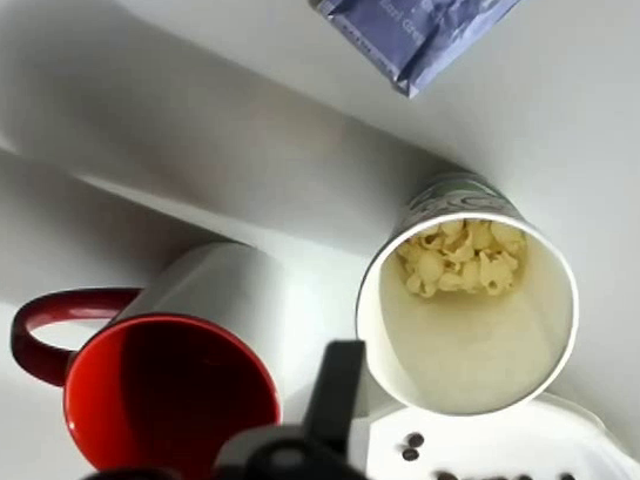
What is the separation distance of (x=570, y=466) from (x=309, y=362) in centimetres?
16.0

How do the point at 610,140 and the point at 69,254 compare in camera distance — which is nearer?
the point at 610,140

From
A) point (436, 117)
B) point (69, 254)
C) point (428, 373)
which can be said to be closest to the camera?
point (428, 373)

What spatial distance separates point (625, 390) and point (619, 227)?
0.315 ft

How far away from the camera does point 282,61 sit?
1.386 ft

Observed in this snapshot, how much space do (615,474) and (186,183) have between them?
28.2cm

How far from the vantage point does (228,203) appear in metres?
0.45

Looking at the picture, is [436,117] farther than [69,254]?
No

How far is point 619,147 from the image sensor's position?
41.3 cm

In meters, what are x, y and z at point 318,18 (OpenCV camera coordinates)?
(0.000, -0.105, 0.413)

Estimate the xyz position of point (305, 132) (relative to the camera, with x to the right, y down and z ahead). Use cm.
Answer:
(-0.6, -5.3, 43.2)

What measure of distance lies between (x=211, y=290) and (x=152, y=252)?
0.08 m

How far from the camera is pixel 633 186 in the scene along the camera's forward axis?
41.8 centimetres

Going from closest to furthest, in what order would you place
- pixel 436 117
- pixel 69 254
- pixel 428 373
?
pixel 428 373, pixel 436 117, pixel 69 254

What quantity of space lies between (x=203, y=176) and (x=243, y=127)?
0.110ft

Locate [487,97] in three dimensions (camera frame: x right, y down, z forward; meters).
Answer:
(0.082, -0.069, 0.415)

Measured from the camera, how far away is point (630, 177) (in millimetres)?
417

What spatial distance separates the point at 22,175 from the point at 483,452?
0.28 meters

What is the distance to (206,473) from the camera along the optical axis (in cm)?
39.3

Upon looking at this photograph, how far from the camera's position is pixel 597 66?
40.2cm

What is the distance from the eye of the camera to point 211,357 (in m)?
0.44

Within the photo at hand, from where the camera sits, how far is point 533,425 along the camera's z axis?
458mm
